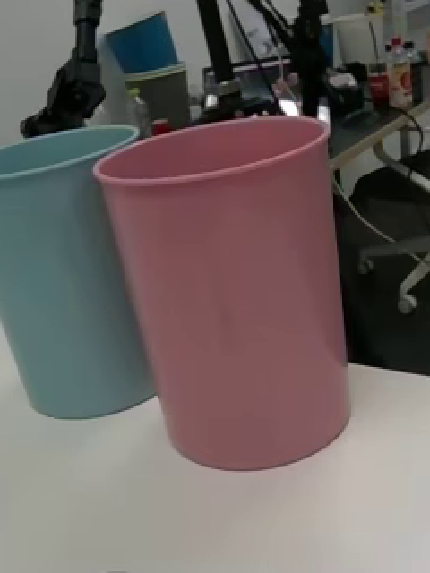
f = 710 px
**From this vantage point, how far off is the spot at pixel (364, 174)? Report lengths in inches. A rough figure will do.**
Approximately 112 in

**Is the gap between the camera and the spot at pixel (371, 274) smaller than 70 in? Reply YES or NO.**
NO

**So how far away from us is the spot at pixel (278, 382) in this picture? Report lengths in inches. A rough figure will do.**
Approximately 19 in

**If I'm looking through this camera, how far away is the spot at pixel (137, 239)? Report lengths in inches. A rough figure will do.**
Approximately 18 in

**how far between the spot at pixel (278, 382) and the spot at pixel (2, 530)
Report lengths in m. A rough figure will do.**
Approximately 0.22 m

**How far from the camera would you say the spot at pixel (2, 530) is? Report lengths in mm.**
Approximately 490 mm

